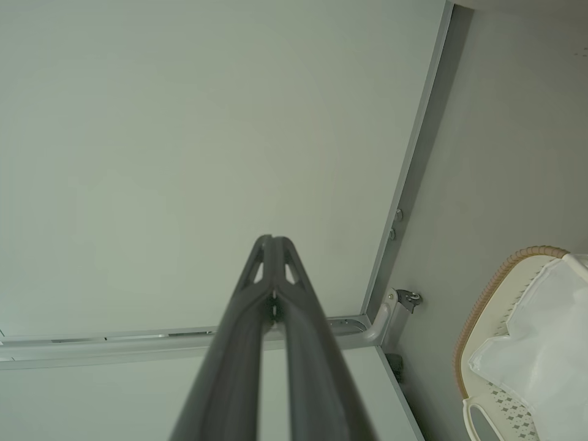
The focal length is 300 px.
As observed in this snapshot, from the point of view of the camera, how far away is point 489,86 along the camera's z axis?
601mm

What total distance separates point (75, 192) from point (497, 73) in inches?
35.45

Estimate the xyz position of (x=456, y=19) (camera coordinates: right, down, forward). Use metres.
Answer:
(0.351, -0.436, 0.669)

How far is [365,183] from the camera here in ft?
2.54

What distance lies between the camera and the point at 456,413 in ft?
2.34

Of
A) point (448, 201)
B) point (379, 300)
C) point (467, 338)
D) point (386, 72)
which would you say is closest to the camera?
point (467, 338)

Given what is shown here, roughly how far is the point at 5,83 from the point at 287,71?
548 mm

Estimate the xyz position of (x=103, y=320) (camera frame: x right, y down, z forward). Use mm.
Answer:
(-584, 309, 862)

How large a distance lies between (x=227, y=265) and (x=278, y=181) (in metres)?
0.29

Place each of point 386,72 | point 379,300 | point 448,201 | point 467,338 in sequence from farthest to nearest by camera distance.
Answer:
point 379,300, point 448,201, point 386,72, point 467,338

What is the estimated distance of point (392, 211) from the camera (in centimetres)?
83.0

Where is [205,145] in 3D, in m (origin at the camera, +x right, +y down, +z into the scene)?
(-0.196, -0.167, 0.651)

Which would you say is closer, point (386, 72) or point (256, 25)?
point (256, 25)

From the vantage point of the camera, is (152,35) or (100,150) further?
(100,150)

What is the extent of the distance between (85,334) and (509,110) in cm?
122.0

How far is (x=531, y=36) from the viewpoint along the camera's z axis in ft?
1.68

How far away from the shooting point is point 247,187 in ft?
2.36

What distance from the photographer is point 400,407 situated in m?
0.77

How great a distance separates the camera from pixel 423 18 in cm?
59.7

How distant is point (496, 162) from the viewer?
23.35 inches

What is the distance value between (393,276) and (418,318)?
15.8 cm

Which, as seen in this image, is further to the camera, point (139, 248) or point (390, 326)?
point (390, 326)

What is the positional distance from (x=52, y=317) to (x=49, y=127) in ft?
1.95
